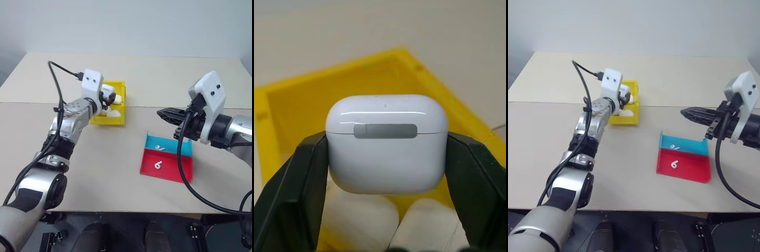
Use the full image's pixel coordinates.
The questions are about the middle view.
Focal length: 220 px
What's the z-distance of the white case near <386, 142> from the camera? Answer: 3.3 in
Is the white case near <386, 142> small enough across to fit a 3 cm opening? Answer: no
